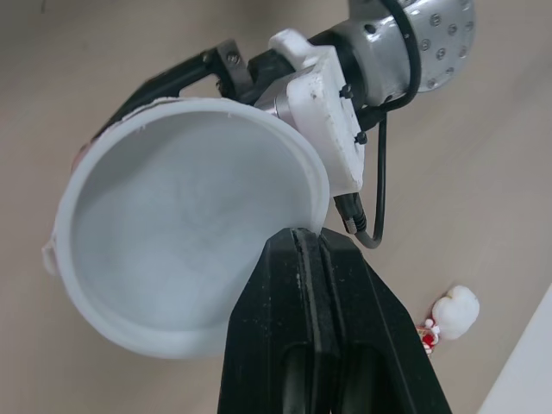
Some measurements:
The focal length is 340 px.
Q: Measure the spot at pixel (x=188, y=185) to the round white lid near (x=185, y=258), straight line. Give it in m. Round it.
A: approx. 0.02 m
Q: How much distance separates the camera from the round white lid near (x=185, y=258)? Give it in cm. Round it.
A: approx. 10 cm
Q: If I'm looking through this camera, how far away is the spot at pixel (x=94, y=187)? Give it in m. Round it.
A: approx. 0.08 m
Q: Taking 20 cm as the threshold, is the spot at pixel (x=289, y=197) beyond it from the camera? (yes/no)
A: no
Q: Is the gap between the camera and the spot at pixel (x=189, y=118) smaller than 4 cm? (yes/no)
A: no
